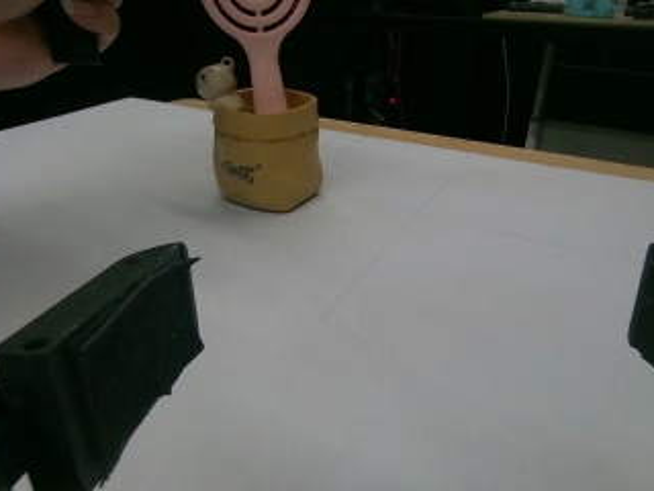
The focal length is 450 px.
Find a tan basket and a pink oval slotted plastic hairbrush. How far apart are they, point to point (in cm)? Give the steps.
Tan basket: at (266, 144), depth ≈ 30.9 cm
Pink oval slotted plastic hairbrush: at (256, 21), depth ≈ 27.4 cm
Difference across the image ≈ 6.8 cm
Depth difference = 30.9 - 27.4 = 3.5 cm
Straight-line distance = √(difference across the image² + depth difference²) = √(6.8² + 3.5²) = 7.6 cm
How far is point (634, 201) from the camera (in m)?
0.355
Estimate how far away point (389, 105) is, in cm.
208.8
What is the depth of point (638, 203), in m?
0.352
